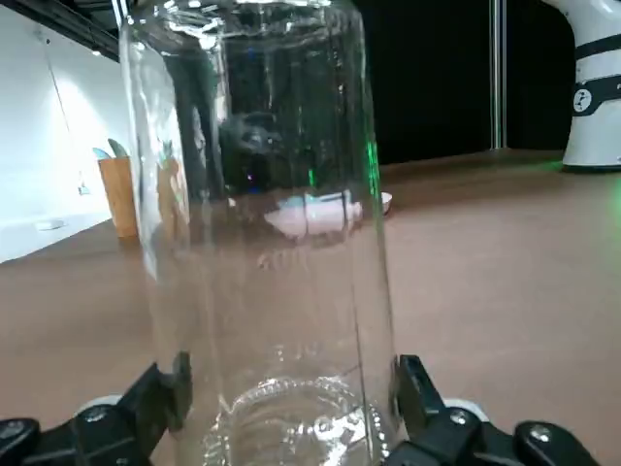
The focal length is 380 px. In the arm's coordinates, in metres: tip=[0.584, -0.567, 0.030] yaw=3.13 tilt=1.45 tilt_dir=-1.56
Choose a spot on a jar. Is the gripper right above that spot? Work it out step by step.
Jar: pixel (256, 222)
Going straight down, the gripper lands at: (303, 421)
Error right in the picture: about 0.001 m
Error up in the picture: about -0.025 m, after correcting for the viewing angle (in raw pixels, the point is above the landing spot)
Picture right, in the arm's axes = (cos(yaw), sin(yaw)) = (cos(3.13), sin(3.13)) = (-1.000, 0.012)
Picture up, in the arm's axes = (-sin(yaw), cos(yaw)) = (-0.012, -1.000)
Move = error right * picture right + error up * picture up = 0.001 * (-1.000, 0.012) + (-0.025) * (-0.012, -1.000) = (-0.001, 0.025) m
Goal = tip + move = (0.584, -0.567) + (-0.001, 0.025) = (0.583, -0.542) m
Length of the move = sqrt((-0.001)^2 + 0.025^2) = 0.025 m
Lined up (within 0.02 m)? 0.025 >= 0.02, so no
